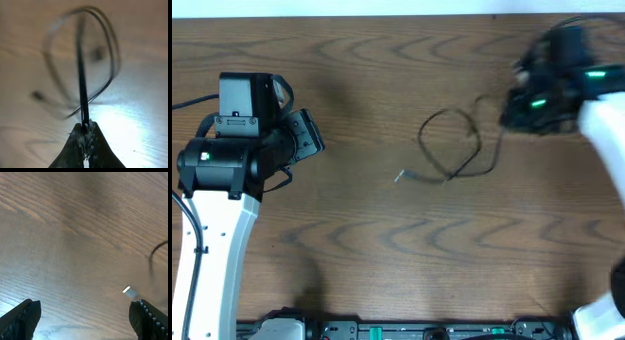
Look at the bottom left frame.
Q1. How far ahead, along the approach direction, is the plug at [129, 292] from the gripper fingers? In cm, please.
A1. The plug at [129, 292] is 21.8 cm ahead.

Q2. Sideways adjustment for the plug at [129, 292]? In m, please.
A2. About 0.102 m to the right, I think.

